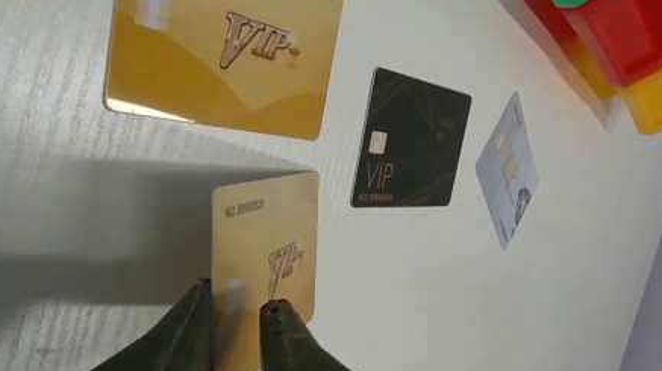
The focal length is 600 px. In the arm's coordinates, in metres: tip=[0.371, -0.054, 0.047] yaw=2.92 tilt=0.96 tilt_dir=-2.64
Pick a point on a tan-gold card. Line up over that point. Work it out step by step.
Tan-gold card: at (224, 18)
Where the gripper would land: (217, 304)
Error right in the picture ≈ 0.025 m
Error up in the picture ≈ 0.071 m
Picture right, in the arm's axes = (cos(yaw), sin(yaw)) = (cos(2.92), sin(2.92)) = (-0.976, 0.220)
Picture up, in the arm's axes = (-sin(yaw), cos(yaw)) = (-0.220, -0.976)
Move = error right · picture right + error up · picture up = 0.025 · (-0.976, 0.220) + 0.071 · (-0.220, -0.976) = (-0.040, -0.064) m
New position = tip + move = (0.371, -0.054) + (-0.040, -0.064) = (0.331, -0.118) m
Length of the move = √((-0.040)² + (-0.064)²) = 0.075 m
Lined up to begin with (within 0.02 m)? 0.075 ≥ 0.02, so no
